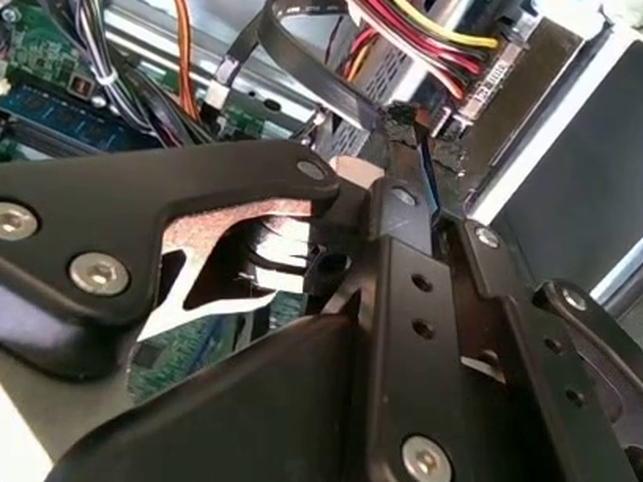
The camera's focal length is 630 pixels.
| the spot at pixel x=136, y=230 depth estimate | 3.2 in. |
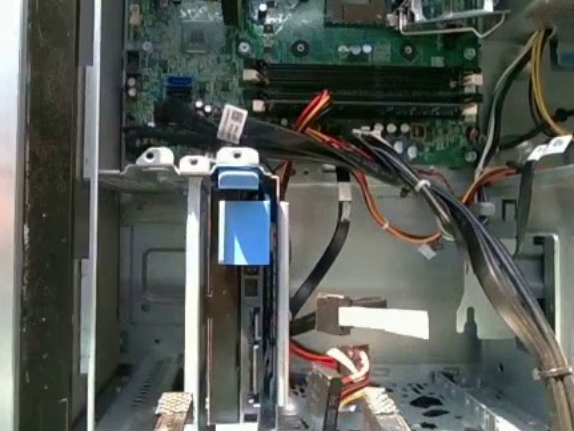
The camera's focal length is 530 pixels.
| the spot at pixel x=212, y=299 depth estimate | 8.7 in. |
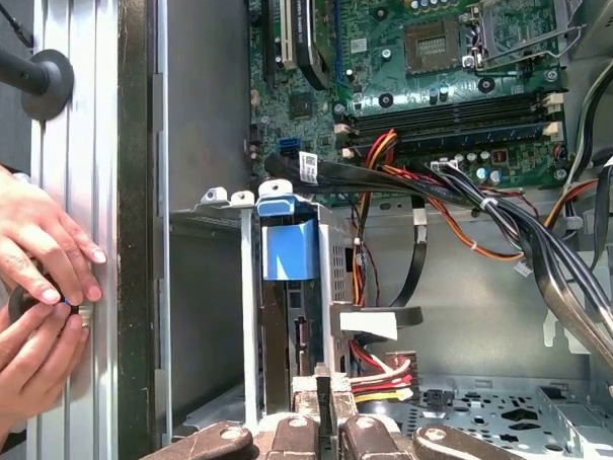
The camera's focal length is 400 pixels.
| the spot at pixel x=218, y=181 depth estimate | 11.4 in. |
